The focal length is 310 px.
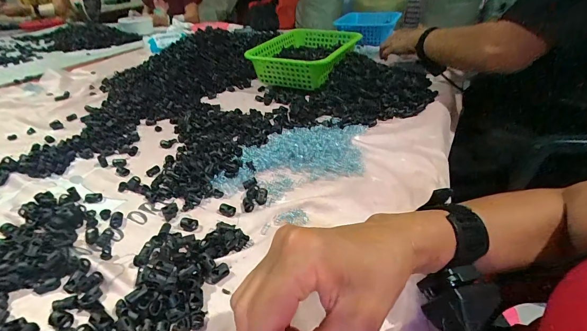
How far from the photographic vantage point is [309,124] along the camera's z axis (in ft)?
1.869

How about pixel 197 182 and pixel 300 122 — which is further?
pixel 300 122

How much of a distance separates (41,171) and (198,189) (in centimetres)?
27.4

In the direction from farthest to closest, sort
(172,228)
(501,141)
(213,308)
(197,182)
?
(501,141), (197,182), (172,228), (213,308)

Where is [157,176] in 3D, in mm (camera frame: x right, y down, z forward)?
(-203, 16, 459)

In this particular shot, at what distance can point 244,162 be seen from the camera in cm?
46.5

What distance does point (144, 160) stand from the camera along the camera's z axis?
0.507 metres

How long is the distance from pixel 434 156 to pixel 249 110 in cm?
36.7

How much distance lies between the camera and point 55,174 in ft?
1.580

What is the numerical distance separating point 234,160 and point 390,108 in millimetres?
318

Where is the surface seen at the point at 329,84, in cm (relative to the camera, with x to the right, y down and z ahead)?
(7.8, -17.8, 67.6)

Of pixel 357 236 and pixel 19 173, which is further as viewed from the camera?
pixel 19 173

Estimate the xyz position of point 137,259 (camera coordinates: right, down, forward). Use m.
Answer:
(-0.165, 0.099, 0.327)

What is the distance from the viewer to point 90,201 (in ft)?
1.364

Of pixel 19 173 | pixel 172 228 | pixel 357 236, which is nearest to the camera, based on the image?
pixel 357 236

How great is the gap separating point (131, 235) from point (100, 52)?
1.029 meters

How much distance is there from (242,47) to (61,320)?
76.3 cm

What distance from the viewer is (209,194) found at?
1.381 feet

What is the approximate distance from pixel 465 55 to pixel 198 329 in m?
0.707

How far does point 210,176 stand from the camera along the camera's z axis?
1.445 ft

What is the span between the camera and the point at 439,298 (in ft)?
0.747

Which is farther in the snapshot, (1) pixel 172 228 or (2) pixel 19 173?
(2) pixel 19 173

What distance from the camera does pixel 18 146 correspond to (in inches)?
22.11
